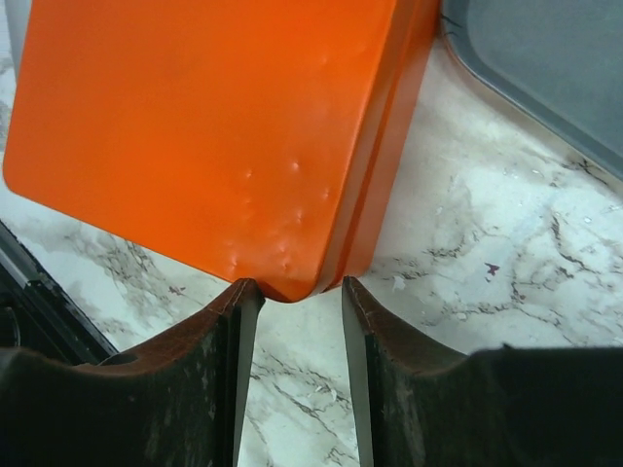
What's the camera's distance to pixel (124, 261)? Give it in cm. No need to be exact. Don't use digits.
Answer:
twenty-eight centimetres
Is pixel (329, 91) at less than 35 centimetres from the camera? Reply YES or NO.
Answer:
YES
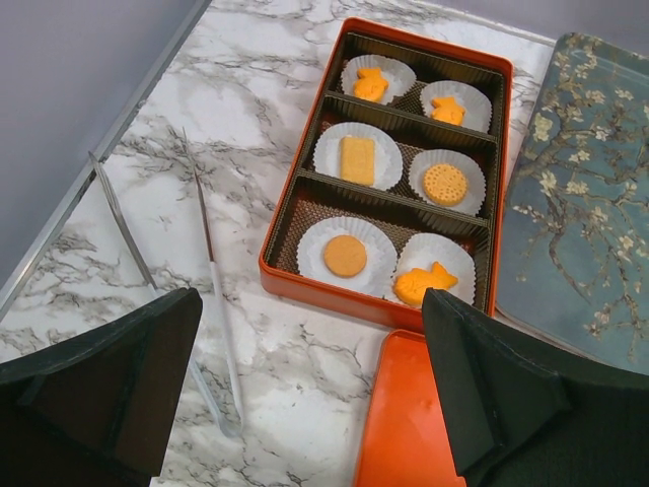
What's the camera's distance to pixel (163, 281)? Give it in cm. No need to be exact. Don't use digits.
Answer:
thirty-six centimetres
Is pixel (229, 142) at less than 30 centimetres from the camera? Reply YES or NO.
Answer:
NO
